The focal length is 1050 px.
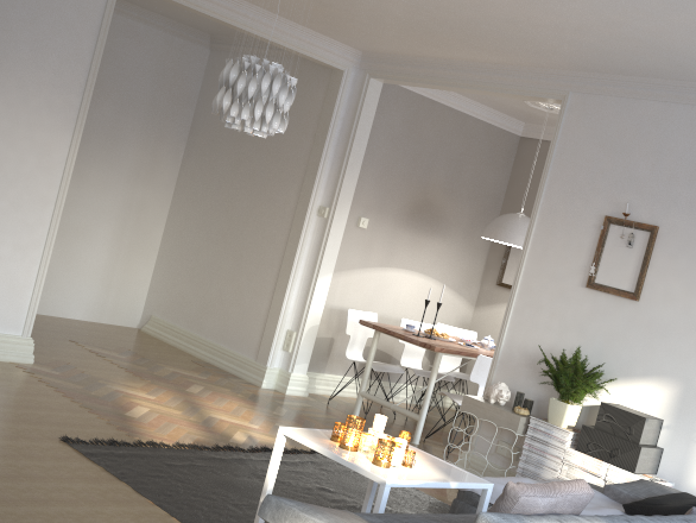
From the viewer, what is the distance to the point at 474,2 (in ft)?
18.8

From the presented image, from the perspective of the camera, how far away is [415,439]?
7.76m

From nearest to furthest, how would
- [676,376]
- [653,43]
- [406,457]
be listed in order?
[406,457], [653,43], [676,376]

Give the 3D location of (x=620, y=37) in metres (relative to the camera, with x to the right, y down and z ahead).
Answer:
(1.46, -1.20, 5.57)

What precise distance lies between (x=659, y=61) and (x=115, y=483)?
3.67 m

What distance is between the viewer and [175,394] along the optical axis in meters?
7.38

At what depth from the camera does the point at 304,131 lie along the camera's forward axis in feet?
28.5

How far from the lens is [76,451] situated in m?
5.37

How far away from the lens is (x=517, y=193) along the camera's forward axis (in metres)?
9.85

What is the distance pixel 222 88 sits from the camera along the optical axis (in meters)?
4.83

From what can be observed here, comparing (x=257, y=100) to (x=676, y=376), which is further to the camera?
(x=676, y=376)

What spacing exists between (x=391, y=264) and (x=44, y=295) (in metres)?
3.01

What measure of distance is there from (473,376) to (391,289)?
1.90m

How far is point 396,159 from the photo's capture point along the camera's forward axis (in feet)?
29.4

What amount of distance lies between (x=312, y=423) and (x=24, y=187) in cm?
252

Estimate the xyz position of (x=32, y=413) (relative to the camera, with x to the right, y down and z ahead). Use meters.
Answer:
(-1.72, 0.83, 5.91)

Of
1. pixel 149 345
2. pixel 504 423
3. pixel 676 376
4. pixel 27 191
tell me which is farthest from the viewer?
pixel 149 345

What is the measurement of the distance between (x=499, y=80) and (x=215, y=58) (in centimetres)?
340

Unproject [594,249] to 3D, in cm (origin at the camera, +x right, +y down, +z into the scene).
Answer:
(156, -8, 656)

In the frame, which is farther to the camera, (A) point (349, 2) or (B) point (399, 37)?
(B) point (399, 37)

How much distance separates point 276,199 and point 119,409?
2.83m

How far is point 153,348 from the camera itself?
357 inches

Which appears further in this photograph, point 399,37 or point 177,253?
point 177,253
